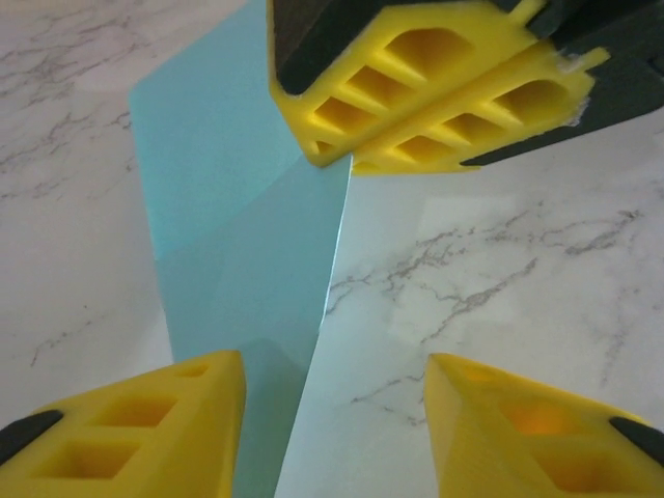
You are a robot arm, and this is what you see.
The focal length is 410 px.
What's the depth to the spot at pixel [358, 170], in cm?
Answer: Approx. 9.8 cm
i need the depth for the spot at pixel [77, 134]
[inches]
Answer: Approx. 7.2 in
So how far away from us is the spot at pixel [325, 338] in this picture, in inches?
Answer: Approx. 5.2 in
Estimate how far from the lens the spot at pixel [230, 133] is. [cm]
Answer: Approx. 16.8 cm
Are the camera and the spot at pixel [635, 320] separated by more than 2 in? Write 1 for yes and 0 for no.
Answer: 1
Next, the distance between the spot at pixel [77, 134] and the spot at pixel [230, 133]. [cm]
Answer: Approx. 7.5 cm
